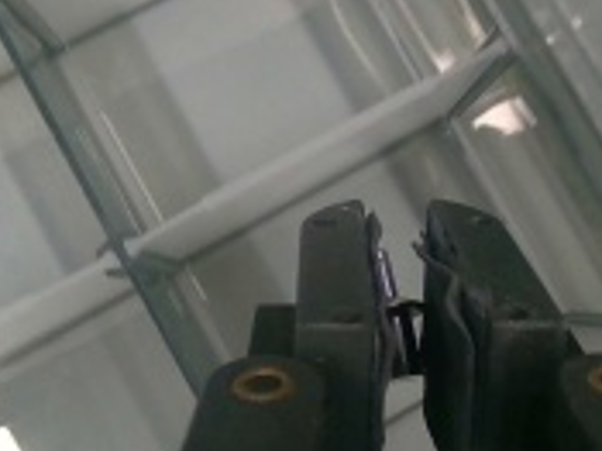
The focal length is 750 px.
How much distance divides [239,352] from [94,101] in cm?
5.6

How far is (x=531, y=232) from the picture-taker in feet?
0.483

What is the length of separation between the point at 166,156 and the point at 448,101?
5.5 cm

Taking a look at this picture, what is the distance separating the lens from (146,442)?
14.2 cm

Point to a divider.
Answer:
[290, 170]

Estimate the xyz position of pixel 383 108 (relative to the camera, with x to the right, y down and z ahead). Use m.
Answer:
(0.012, -0.017, 0.107)

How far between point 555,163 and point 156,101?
3.15 inches

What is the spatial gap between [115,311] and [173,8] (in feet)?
0.198

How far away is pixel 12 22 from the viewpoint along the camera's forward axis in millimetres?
122

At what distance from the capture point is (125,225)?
144mm

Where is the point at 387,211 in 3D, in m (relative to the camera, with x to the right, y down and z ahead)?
(0.017, -0.003, 0.148)

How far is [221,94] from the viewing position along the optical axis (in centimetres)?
14.8

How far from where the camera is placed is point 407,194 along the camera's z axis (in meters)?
0.148

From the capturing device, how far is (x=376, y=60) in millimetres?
149

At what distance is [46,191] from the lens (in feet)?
0.477
